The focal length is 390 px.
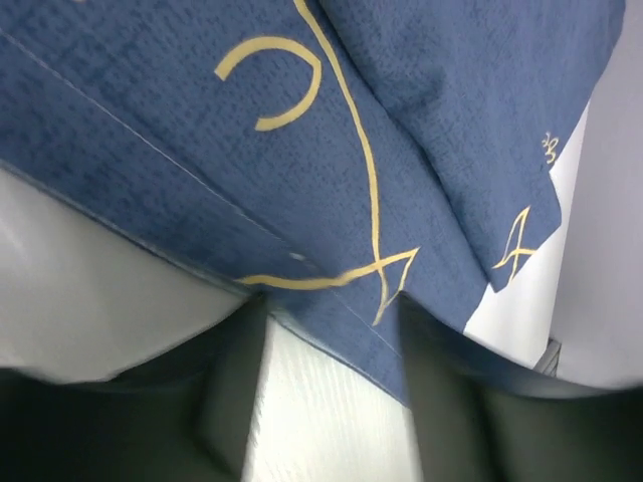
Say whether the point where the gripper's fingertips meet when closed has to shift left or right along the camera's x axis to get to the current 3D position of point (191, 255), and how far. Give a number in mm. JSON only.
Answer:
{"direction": "left", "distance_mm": 41}

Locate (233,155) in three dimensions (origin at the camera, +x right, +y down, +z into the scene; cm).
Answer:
(-2.7, -2.5, 11.5)

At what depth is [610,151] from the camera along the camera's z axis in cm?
40.2

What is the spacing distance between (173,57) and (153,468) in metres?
0.09

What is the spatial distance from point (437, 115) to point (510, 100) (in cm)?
7.5

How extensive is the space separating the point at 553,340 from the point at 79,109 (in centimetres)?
64.0

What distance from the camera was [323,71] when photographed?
12.7cm

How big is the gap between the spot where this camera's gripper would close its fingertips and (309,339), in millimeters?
26

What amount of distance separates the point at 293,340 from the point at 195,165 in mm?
82

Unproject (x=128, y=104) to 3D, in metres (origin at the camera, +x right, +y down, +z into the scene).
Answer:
(-0.047, -0.032, 0.092)

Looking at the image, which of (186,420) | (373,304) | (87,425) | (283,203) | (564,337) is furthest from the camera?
(564,337)

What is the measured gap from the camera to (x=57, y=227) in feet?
0.29

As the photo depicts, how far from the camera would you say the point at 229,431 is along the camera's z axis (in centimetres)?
9.8

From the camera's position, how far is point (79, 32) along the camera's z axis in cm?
8.2

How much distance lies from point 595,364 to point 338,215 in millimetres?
574

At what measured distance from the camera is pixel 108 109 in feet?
0.29

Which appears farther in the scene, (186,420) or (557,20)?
(557,20)

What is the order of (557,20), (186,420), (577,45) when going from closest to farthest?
(186,420), (557,20), (577,45)

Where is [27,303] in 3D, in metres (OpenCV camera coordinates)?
(-0.070, 0.014, 0.090)

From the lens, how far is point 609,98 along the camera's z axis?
38.1cm

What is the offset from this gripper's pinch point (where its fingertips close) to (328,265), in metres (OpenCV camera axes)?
(0.000, -0.010, 0.007)

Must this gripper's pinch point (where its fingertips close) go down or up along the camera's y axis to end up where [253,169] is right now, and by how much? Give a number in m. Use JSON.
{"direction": "up", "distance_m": 0.041}

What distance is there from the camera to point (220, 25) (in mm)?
101

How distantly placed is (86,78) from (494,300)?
0.30 metres

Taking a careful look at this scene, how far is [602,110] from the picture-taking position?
1.276 feet

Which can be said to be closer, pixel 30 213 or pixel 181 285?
pixel 30 213
